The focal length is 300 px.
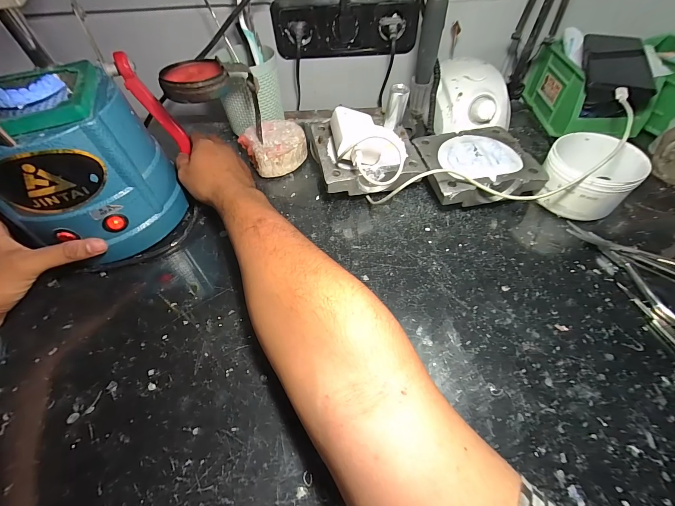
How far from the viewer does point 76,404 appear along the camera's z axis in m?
0.252

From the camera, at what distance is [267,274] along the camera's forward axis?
0.801 ft

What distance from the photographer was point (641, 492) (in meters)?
0.201

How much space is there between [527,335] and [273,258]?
239 millimetres

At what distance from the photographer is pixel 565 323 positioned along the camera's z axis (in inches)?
10.85

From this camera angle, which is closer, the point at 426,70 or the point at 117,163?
the point at 117,163

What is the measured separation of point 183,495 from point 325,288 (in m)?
0.179

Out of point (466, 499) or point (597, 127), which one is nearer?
point (466, 499)

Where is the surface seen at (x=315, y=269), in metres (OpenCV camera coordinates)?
(-0.017, 0.013, 0.232)

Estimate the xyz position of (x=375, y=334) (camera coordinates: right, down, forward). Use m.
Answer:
(0.025, 0.054, 0.197)

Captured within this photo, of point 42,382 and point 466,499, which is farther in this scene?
point 42,382

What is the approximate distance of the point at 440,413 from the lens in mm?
175

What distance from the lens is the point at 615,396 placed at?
237 millimetres

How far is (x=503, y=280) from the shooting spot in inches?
12.15

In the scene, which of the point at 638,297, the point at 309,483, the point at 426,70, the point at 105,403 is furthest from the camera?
the point at 426,70

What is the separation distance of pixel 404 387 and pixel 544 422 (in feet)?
0.451

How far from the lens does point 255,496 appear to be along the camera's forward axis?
0.692 ft

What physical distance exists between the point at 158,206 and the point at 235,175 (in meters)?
0.093

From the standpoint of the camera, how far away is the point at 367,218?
374mm

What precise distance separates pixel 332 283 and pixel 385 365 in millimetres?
67

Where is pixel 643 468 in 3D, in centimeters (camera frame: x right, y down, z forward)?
(21.5, 15.1, 20.9)

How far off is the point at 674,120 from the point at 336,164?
0.464 m

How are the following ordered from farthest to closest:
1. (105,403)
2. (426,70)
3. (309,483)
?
(426,70), (105,403), (309,483)
